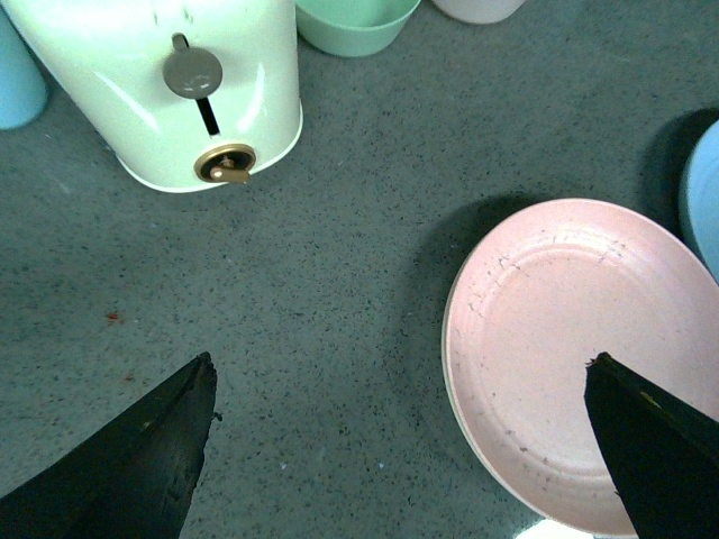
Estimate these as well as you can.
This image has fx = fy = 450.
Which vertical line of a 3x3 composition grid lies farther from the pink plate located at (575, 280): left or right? Left.
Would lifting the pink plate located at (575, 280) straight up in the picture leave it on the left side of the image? No.
